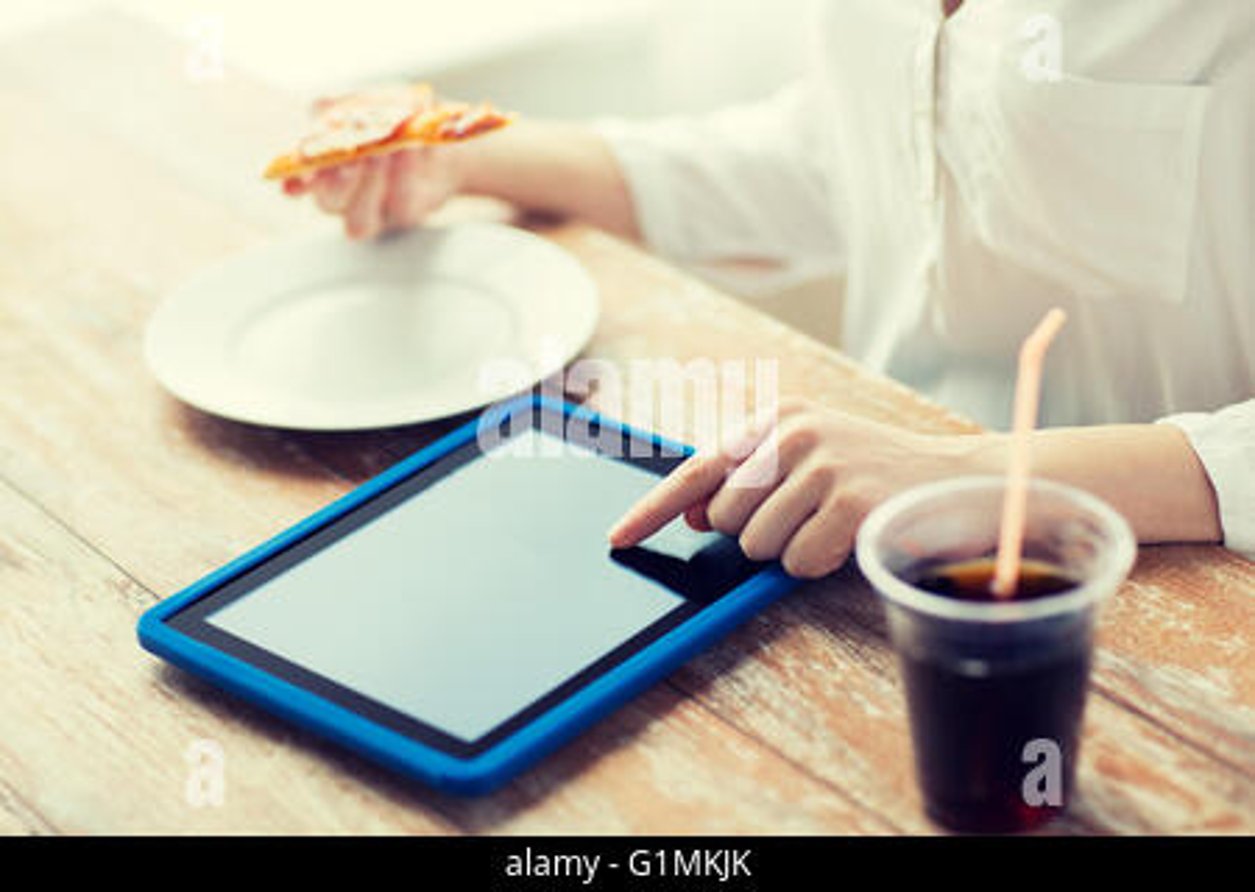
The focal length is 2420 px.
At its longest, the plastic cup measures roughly 134 mm.
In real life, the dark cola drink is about 103 mm long.
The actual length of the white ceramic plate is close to 259 mm.
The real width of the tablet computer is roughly 150 mm.
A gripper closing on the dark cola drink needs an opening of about 65 mm.
